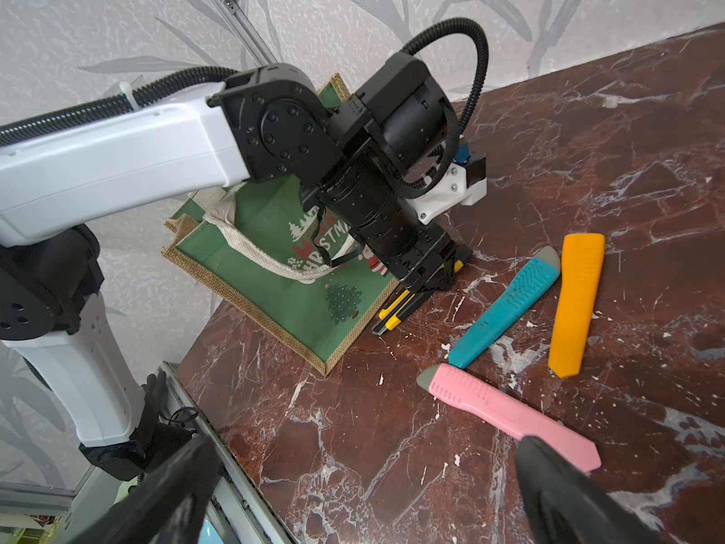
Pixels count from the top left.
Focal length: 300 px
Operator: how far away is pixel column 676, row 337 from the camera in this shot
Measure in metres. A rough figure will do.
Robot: 0.24
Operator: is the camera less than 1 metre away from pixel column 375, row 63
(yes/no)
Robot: yes
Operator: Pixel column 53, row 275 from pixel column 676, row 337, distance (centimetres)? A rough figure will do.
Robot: 50
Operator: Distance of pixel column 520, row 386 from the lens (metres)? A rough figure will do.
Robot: 0.29
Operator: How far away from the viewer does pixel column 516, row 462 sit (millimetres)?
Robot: 97
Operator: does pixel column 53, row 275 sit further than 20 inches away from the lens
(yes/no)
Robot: no
